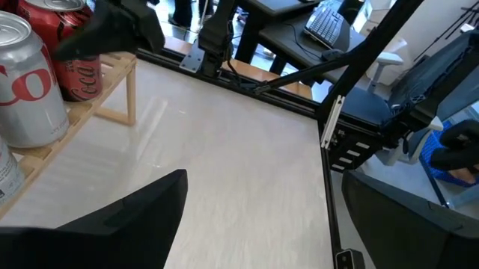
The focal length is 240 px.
<question>Where is the silver can located at 12,178 left-right relative to the gripper fingers, and how far?
(A) right by 214 millimeters (B) left by 214 millimeters</question>
<answer>B</answer>
<question>If the hand keeps moving straight where it points, how far until the fingertips are level with the silver can located at 12,178?
(A) 789 millimeters (B) 186 millimeters (C) 90 millimeters (D) 383 millimeters</question>
<answer>C</answer>
